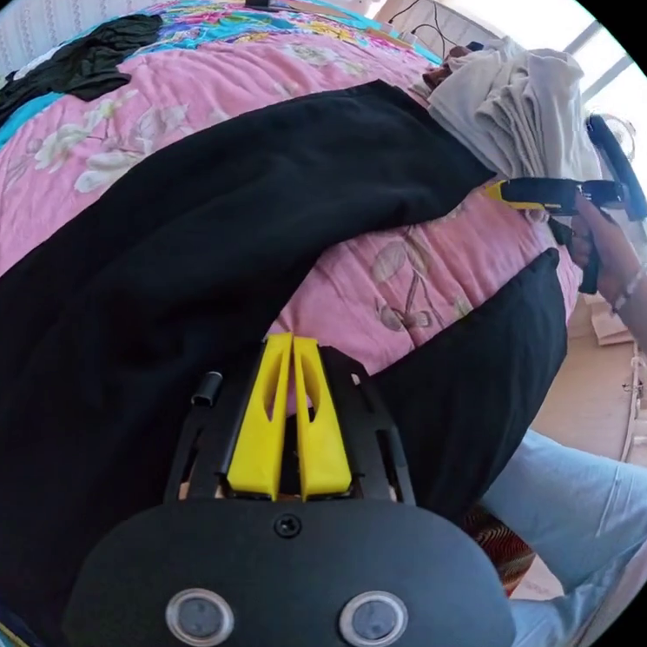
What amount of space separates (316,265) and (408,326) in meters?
0.109

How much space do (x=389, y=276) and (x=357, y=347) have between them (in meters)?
0.084

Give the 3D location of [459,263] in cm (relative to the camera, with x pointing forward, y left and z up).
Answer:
(28.5, -17.6, 7.7)

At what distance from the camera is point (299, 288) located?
213mm

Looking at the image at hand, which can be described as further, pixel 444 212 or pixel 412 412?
pixel 444 212

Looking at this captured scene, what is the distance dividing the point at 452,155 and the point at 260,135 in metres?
0.331

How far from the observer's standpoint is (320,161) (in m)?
0.250

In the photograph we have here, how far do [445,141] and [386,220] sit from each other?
0.945ft

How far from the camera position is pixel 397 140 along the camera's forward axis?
1.005 feet

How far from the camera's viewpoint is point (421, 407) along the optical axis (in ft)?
0.701

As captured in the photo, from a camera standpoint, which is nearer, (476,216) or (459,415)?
(459,415)

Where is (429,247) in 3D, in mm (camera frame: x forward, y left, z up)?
(274, -128, 90)

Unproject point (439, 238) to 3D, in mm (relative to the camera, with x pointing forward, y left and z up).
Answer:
(282, -147, 107)

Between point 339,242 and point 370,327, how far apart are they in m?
0.088

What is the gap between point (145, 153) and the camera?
0.627ft

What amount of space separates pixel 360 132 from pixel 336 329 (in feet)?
0.954

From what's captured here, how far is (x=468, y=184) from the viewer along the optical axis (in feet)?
1.097

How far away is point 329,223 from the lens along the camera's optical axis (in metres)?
0.221

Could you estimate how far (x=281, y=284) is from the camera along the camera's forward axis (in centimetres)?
20.5

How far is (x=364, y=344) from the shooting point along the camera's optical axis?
0.724ft

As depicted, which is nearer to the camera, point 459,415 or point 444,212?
point 459,415
